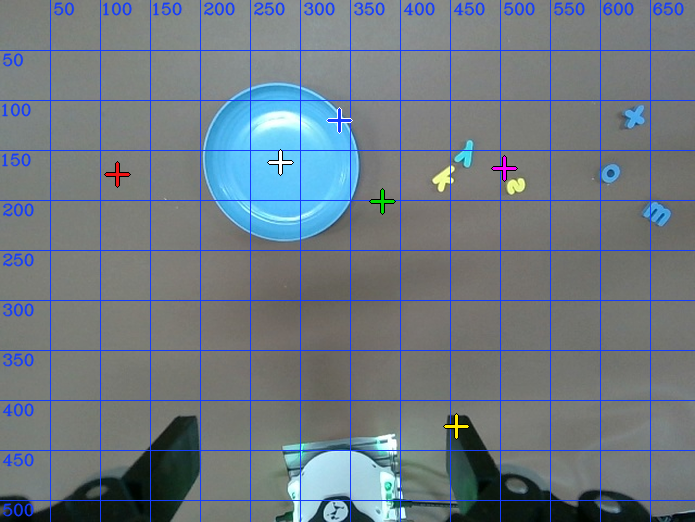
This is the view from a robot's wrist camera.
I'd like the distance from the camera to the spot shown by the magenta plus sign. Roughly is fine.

0.57 metres

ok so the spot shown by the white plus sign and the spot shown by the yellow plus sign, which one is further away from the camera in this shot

the spot shown by the white plus sign

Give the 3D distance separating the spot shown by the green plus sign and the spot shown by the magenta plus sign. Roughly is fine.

0.17 metres

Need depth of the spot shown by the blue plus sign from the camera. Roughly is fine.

0.52 metres

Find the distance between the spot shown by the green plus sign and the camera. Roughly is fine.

0.58 metres

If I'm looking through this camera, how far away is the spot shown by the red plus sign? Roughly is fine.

0.56 metres

